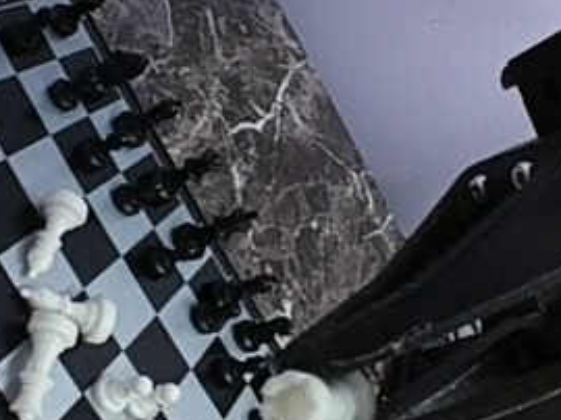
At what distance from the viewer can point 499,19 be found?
2.133 ft

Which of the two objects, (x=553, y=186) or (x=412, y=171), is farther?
(x=412, y=171)

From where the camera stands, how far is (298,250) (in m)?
0.498

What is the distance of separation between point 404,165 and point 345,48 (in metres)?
0.135

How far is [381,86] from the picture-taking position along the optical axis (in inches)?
28.08

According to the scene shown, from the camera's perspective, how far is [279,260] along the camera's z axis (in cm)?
47.0

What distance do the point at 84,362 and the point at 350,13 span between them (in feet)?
1.686

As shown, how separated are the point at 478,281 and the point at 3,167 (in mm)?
211

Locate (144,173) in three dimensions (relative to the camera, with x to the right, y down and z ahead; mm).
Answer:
(-68, -18, 352)

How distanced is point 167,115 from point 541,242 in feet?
0.776

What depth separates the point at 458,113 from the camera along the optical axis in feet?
2.295

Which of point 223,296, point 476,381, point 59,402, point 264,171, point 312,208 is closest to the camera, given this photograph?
point 476,381

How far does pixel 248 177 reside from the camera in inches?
18.64

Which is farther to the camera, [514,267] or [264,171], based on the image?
[264,171]

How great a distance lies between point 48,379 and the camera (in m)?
0.241

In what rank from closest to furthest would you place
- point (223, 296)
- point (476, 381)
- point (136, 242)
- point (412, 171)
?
1. point (476, 381)
2. point (136, 242)
3. point (223, 296)
4. point (412, 171)

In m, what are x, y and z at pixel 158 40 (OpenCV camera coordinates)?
(-0.077, -0.107, 0.441)

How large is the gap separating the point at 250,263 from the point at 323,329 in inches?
12.01

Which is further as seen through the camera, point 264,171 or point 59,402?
point 264,171

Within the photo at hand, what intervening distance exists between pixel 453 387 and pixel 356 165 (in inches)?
20.00

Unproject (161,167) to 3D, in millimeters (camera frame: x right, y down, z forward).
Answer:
(-62, -22, 368)

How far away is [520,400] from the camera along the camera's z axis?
0.124 m

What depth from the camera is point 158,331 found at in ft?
1.049
